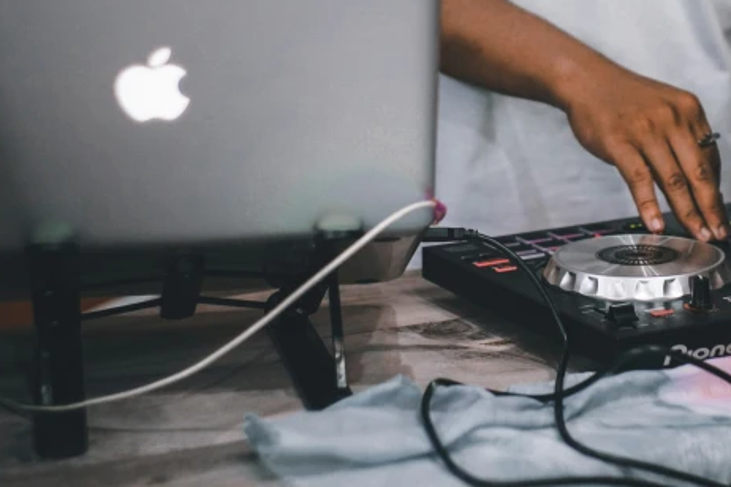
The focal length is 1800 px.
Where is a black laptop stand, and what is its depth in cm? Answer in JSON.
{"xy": [173, 304], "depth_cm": 105.5}
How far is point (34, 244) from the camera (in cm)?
96.8
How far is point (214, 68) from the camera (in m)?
0.949
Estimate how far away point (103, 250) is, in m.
0.975
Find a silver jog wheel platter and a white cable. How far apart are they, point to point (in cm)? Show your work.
Silver jog wheel platter: pixel (636, 266), depth ≈ 107.1 cm
White cable: pixel (219, 351), depth ≈ 97.5 cm
Offset across the image ≈ 23.4 cm
Depth offset = 107.1 - 97.5 = 9.6 cm
Distance = sqrt(offset across the image^2 + depth offset^2) = sqrt(23.4^2 + 9.6^2) = 25.3 cm
